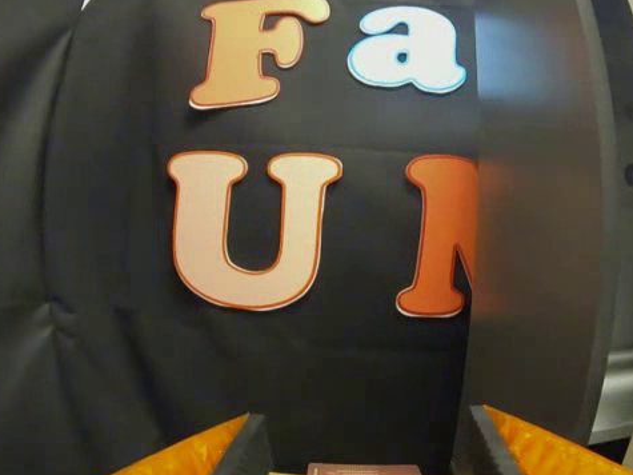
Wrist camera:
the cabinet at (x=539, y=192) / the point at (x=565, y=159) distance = 66 mm
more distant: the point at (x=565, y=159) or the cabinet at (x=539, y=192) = the cabinet at (x=539, y=192)
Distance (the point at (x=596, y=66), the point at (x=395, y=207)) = 489 mm
